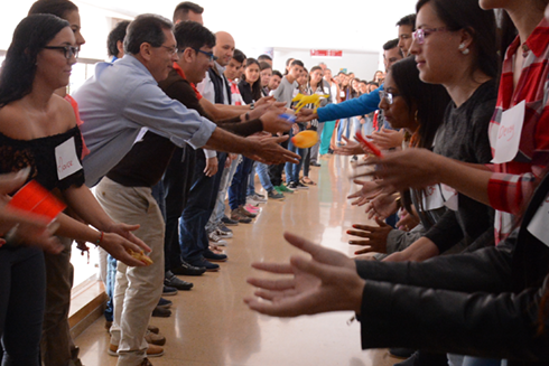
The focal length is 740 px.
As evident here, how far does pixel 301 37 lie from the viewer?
85.1ft

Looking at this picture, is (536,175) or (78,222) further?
(78,222)

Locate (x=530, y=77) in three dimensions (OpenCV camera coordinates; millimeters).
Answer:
(601, -248, 1896)

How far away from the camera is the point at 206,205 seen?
6412mm

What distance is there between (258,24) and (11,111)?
1889cm

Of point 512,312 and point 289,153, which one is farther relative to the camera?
point 289,153

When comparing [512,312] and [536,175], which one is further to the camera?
[536,175]

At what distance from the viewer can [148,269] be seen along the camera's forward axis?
3759mm

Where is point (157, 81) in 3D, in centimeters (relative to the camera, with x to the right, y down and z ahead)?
(-62, -54, 390)

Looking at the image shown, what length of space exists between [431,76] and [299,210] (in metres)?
7.17

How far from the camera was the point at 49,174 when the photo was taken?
104 inches

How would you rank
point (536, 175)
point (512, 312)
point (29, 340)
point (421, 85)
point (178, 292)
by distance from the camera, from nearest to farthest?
point (512, 312) < point (536, 175) < point (29, 340) < point (421, 85) < point (178, 292)

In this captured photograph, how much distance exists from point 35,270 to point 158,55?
1.52 m

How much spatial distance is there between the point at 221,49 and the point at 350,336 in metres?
3.35

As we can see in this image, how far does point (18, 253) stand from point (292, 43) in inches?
1060

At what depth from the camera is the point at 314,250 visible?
1282 millimetres

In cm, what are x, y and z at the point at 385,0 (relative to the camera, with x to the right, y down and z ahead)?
(214, -360, 1538)

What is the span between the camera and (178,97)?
4.32 metres

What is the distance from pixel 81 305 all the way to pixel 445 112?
97.9 inches

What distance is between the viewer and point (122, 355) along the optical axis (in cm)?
369

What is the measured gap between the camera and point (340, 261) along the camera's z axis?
4.13ft

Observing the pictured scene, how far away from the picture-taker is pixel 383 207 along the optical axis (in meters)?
2.69

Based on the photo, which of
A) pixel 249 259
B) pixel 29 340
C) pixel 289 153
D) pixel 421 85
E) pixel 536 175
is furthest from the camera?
pixel 249 259
